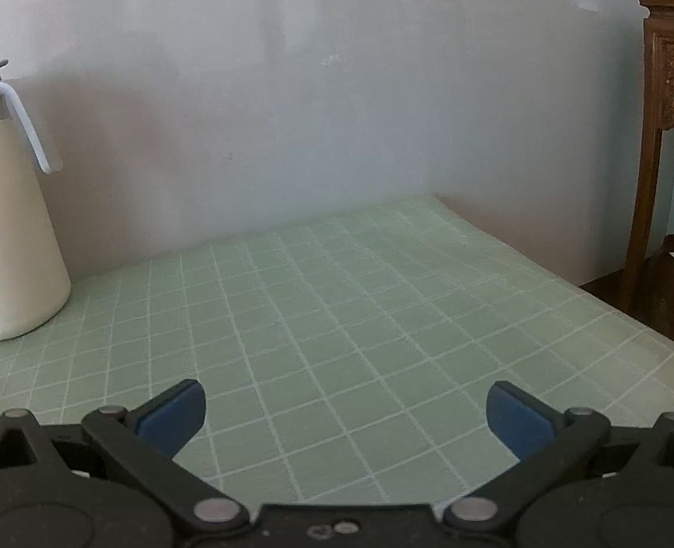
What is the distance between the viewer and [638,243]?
2.023 ft

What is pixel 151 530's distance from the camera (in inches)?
1.91

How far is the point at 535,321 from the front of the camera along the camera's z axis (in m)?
0.293

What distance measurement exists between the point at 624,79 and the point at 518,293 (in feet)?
2.111

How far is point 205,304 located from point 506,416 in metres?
0.310

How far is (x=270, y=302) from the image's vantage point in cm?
36.5

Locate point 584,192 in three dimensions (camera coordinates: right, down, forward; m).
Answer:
(0.451, -0.152, 0.701)

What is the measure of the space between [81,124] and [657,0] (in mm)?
797

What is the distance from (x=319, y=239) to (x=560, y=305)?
0.261 meters

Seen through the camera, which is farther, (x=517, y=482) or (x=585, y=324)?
(x=585, y=324)

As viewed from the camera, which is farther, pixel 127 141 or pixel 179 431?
pixel 127 141

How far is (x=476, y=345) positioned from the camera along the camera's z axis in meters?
0.279

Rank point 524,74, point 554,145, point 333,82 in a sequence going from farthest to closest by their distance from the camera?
1. point 554,145
2. point 524,74
3. point 333,82

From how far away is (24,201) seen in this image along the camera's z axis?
0.338 metres

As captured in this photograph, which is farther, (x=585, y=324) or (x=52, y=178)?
(x=52, y=178)

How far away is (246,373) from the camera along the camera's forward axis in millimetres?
285

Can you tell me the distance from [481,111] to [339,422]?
50.5 cm

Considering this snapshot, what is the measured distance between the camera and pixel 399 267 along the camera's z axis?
1.307ft

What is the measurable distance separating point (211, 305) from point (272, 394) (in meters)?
0.139

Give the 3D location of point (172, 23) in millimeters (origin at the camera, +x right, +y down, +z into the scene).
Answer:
(-185, -281, 407)

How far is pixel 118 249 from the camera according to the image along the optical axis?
1.579 feet

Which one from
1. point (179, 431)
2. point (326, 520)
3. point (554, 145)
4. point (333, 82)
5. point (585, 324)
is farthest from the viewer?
point (554, 145)

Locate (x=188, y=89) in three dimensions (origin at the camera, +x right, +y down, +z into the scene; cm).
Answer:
(-16.8, -20.8, 44.4)
